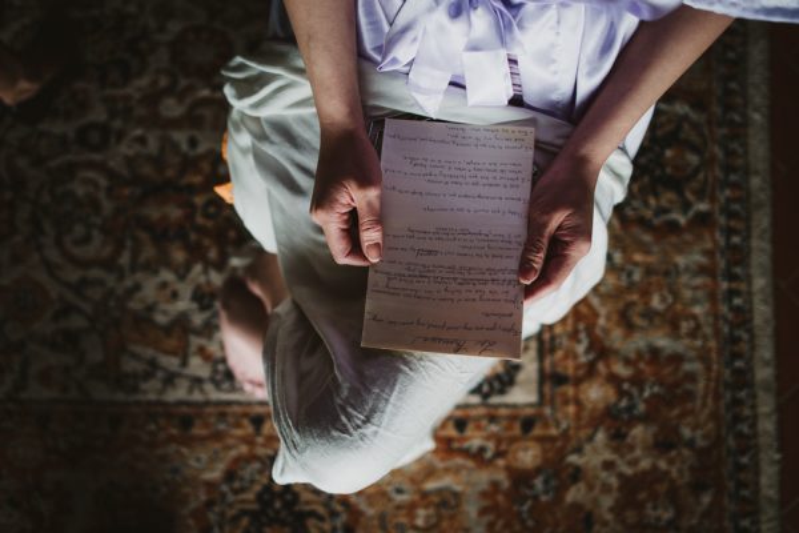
Would you say the handwritten letter located at (450, 239) sits under 200 centimetres away from the camera? -> yep
Depth to the spot at (509, 180), please. -> The camera is 75.8 centimetres from the spot at (509, 180).
I want to know how far the handwritten letter located at (450, 239) is from the spot at (526, 283). -> My estimate is 7.6 centimetres.
in the picture how much farther away the spot at (129, 191) is than the spot at (526, 283) -> 37.6 centimetres more distance.
Distance from the spot at (129, 191) to the spot at (509, 180)? -> Approximately 57.4 centimetres.
At what distance from the camera does the spot at (386, 275) appear? -> The depth is 74.3 centimetres.
